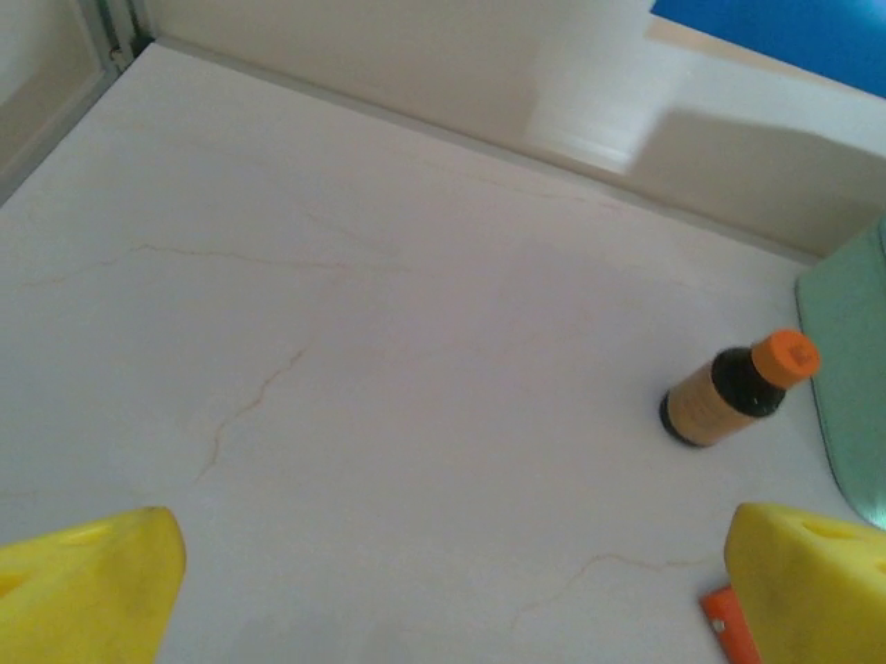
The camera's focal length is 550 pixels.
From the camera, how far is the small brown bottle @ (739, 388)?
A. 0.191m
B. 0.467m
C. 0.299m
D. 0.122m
C
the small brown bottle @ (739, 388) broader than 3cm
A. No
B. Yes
B
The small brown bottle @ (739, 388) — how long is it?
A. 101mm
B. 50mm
A
